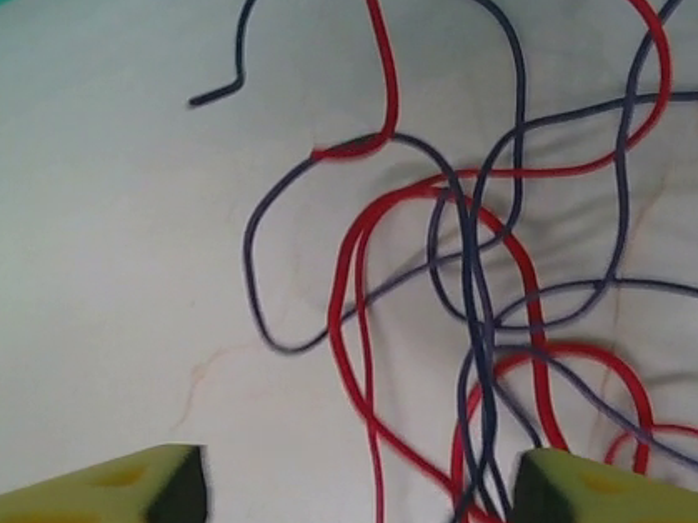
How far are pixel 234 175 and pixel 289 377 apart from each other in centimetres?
5.4

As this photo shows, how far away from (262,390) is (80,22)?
113 mm

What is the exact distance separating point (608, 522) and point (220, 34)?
0.465 ft

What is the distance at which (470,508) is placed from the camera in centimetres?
15.9

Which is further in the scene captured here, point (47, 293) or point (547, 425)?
point (47, 293)

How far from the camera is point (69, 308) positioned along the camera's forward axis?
0.19m

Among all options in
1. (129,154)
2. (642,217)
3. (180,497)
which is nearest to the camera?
(180,497)

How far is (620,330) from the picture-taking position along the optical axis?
0.14 metres

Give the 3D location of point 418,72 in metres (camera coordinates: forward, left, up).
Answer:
(0.150, -0.016, 0.044)

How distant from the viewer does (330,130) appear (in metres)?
0.16

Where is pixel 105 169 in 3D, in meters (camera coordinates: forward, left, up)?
(0.182, 0.068, 0.026)

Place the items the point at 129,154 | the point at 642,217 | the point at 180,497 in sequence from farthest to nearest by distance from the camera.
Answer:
the point at 129,154 → the point at 642,217 → the point at 180,497

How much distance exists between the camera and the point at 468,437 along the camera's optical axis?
0.16 meters

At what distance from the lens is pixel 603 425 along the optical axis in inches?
5.79

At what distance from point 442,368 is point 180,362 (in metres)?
0.07

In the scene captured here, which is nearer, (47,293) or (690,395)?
(690,395)

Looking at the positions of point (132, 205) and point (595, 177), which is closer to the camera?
point (595, 177)

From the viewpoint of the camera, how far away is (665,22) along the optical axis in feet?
0.43

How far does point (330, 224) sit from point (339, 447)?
5.8 centimetres

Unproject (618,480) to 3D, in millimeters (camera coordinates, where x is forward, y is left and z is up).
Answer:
(80, -33, -27)

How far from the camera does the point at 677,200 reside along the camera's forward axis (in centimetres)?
13.6

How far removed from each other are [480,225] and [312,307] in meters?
0.05

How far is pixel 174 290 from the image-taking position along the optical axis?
0.18 meters
